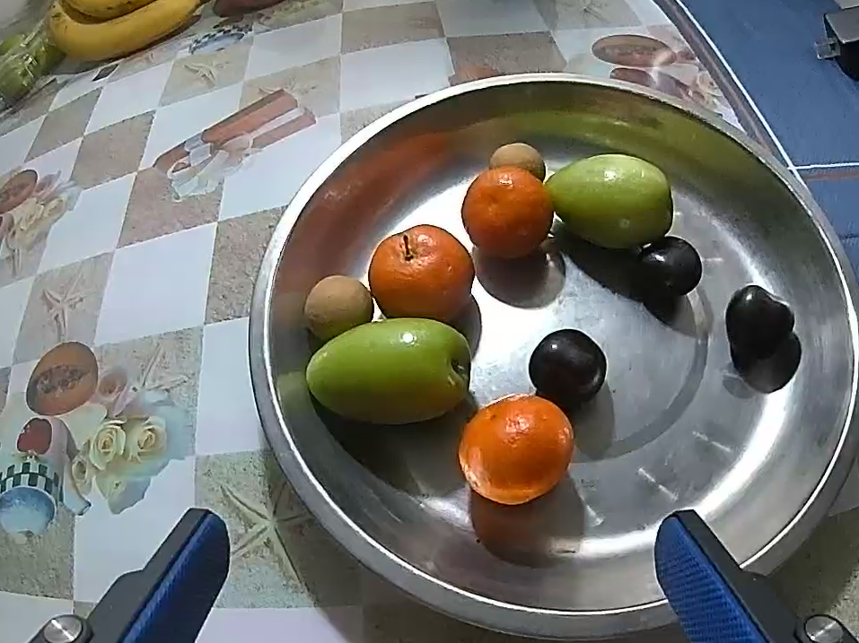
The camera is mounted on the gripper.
If the camera wanted to lean toward the steel bowl at (752, 448), which way would it lean, right or left?

right

If the ratio of the length of the steel bowl at (752, 448) to the length of the green fruit at (393, 371) were reported as less than 1, would that be an error?

yes

Which of the steel bowl at (752, 448) or the green fruit at (393, 371) would leave more free room in a box after being packed?

the green fruit

